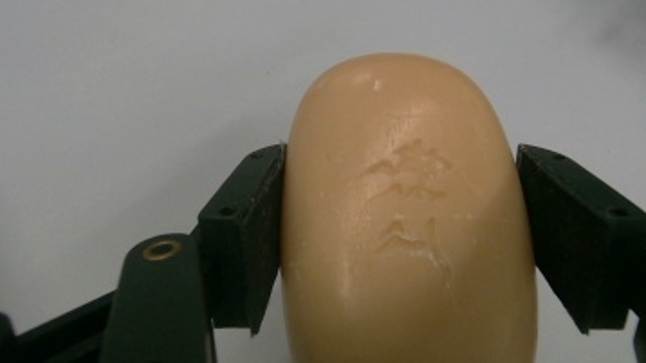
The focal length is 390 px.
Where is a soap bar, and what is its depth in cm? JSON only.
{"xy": [410, 288], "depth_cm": 7.2}
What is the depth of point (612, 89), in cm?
21.1
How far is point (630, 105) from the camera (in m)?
0.207
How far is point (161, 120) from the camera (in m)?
0.177
